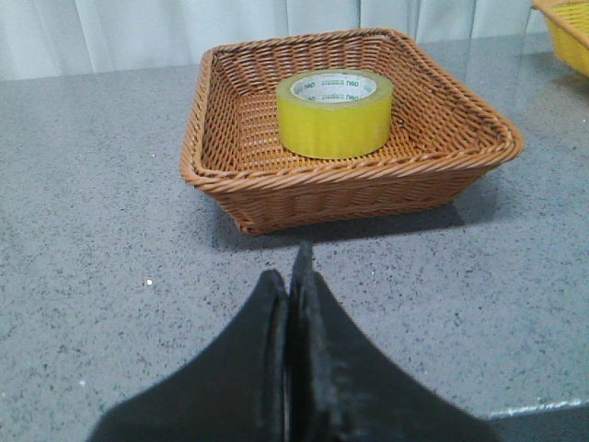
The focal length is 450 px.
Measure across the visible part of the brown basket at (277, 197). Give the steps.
True size ~ 24.4 cm
Opposite edges: (183, 149), (484, 102)
Size in the image = sqrt((484 - 183)**2 + (149 - 102)**2) = 305 px
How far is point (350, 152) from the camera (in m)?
0.410
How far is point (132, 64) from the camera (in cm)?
74.0
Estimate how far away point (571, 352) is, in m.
0.246
